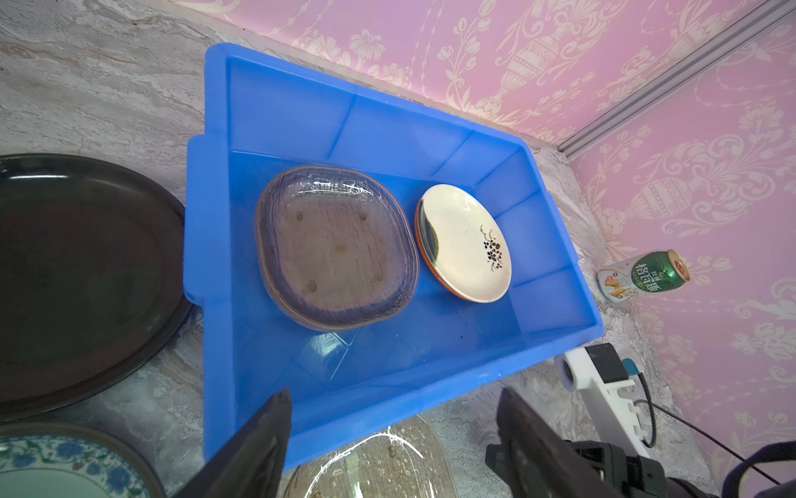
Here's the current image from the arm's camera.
For alignment with the teal-patterned plate at (x=64, y=460), how should the TCP move sideways and vertically in the tool frame, in centimeters?
left 17.8 and down 7.8
Side offset from my fingertips to the plastic bin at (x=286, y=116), in centimeters?
left 9.1
How far is the cream flowered plate at (x=460, y=237) from the end effector fingertips, in centimeters?
29.0
